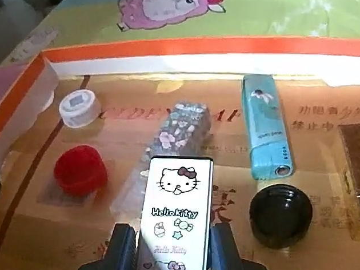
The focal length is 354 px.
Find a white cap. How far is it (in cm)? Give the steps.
Location: (79, 107)
Edge pixels: (61, 118), (97, 100)
Size in the image = sqrt((97 - 61)**2 + (118 - 100)**2) = 40 px
Real size ~ 2.9 cm
Distance from the camera = focal length * real size / size in the image = 354 * 2.9 / 40 = 25.7 cm
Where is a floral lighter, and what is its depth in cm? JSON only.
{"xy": [179, 129], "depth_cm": 19.3}
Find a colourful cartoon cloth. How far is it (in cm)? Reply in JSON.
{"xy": [296, 8], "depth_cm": 30.4}
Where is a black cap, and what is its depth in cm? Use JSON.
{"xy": [281, 215], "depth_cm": 15.6}
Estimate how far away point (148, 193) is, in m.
0.129
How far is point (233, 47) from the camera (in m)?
0.234
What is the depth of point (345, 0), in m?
0.308
